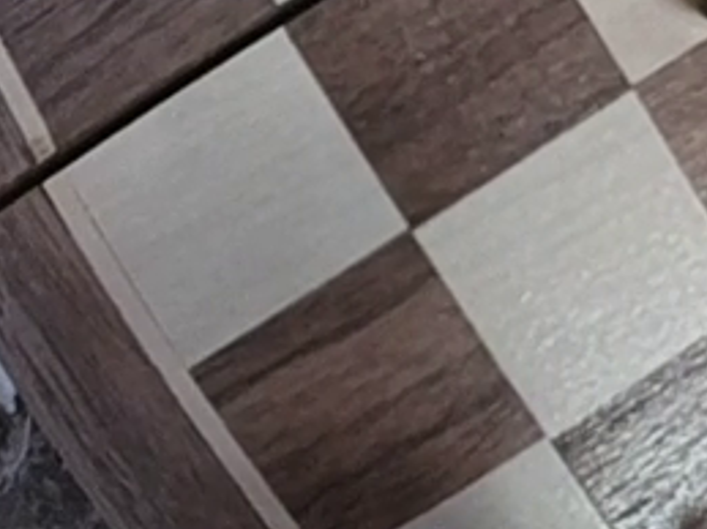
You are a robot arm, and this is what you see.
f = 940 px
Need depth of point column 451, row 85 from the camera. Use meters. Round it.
0.10 meters
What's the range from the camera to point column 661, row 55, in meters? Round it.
0.10 meters
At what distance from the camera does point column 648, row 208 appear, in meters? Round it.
0.11 meters
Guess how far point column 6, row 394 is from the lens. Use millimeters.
137 millimeters
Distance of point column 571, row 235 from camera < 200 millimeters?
yes
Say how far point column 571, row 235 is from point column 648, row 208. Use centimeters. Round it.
1 centimeter
